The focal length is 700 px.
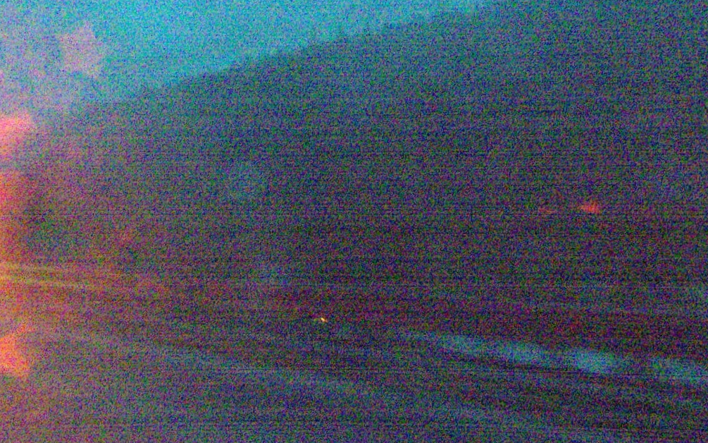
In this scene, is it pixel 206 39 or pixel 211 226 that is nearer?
pixel 206 39

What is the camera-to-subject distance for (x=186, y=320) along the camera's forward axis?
23.2 metres

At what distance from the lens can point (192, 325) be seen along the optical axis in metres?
22.5

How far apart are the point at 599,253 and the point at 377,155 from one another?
1400 inches

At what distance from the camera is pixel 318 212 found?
2736 cm

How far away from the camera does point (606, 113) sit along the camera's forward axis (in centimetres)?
5547

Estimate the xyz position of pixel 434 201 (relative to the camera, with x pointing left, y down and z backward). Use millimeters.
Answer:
(-6057, -1523, -54580)

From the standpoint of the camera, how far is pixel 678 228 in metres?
19.9

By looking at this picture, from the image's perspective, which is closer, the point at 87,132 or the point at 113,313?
the point at 87,132

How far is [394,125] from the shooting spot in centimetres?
5645

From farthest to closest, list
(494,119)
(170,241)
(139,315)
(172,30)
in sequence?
(494,119)
(170,241)
(139,315)
(172,30)

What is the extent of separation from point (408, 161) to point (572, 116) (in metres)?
13.3

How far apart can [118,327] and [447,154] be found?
36.8 meters

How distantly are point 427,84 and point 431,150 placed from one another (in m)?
5.39

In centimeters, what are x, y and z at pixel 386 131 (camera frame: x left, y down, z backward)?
(-292, -807, -6544)

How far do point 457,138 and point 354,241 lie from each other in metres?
31.1

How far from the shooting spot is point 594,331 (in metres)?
21.2

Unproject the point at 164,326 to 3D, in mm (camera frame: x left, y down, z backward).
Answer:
(6227, 3350, -22724)

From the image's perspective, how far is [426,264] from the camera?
76.3 feet

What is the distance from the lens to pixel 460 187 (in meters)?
54.0

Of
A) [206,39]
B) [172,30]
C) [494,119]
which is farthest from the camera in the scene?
[494,119]

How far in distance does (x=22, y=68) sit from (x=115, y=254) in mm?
35256

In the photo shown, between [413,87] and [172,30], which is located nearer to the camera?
[172,30]
